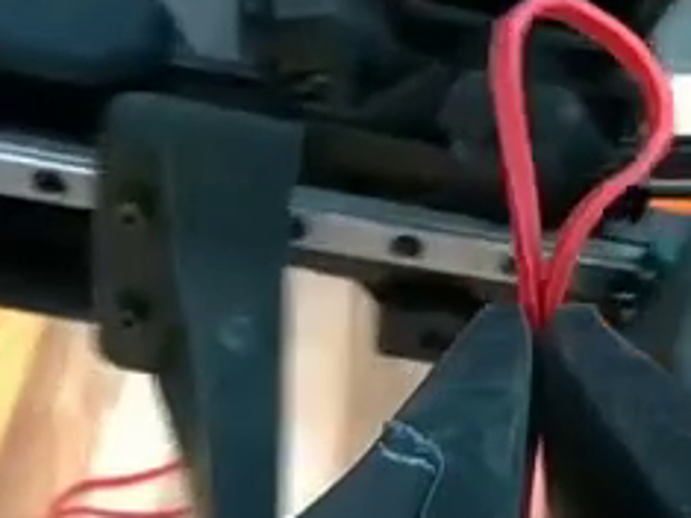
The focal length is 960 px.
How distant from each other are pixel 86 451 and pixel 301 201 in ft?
0.931

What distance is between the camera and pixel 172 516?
38.2 centimetres

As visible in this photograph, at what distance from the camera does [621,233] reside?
0.541 feet

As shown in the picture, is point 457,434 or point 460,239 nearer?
point 457,434

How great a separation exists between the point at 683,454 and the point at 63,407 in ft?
1.286

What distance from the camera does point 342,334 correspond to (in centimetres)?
45.7

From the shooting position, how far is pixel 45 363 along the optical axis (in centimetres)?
45.3

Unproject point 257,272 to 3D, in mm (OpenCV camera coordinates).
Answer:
(-12, 2, 134)

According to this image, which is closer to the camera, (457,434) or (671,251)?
(457,434)

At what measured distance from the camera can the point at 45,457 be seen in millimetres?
411

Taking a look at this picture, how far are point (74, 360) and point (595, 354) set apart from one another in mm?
394

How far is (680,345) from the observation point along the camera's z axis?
0.139 metres

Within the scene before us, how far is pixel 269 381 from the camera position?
0.127m

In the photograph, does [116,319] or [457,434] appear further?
[116,319]

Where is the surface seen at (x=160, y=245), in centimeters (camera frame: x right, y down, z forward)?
(-2.6, -0.2, 14.3)

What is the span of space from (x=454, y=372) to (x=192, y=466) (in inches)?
2.05

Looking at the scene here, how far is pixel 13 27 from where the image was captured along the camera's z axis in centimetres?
14.2

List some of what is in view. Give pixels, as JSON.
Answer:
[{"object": "thin red rubber band", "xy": [548, 172]}]
